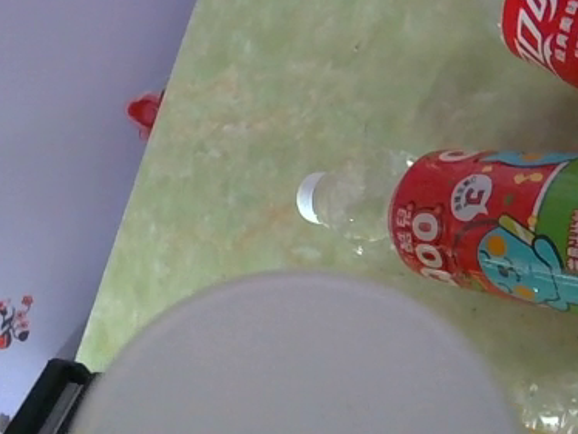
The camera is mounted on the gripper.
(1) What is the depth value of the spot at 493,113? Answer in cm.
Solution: Roughly 30.5 cm from the viewpoint.
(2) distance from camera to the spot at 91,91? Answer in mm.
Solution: 649 mm, roughly.
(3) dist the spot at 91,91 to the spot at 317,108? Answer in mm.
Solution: Around 333 mm.
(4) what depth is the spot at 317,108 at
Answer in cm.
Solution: Its depth is about 41.8 cm.
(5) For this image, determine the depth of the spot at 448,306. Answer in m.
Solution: I'd say 0.306 m.
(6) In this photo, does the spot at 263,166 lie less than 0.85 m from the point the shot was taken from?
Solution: yes
